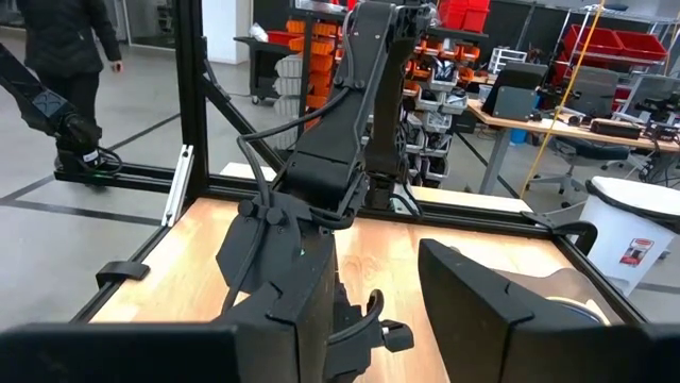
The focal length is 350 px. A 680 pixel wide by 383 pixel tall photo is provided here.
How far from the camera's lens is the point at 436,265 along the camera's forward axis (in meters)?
0.09

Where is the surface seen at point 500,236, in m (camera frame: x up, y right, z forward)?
(-0.086, 0.319, 0.685)

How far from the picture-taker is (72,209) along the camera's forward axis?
2.06 meters

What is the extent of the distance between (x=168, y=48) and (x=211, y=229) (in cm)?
660.2

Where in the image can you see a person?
[58, 64]

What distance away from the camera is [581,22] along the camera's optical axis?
3908mm

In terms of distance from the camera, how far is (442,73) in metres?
2.04

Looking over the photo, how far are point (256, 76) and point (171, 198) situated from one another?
3439 mm

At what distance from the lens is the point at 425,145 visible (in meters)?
2.28

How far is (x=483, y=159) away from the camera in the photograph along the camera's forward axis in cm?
358.9

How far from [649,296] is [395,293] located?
232.5 centimetres

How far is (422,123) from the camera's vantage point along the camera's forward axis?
2251mm

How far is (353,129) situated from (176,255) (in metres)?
0.37

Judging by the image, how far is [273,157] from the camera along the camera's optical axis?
2.109 feet

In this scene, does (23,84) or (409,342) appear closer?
(409,342)

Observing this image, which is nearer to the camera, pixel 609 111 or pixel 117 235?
pixel 117 235

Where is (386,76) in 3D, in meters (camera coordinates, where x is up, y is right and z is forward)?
(0.166, 0.064, 0.486)

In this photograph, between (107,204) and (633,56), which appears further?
(633,56)
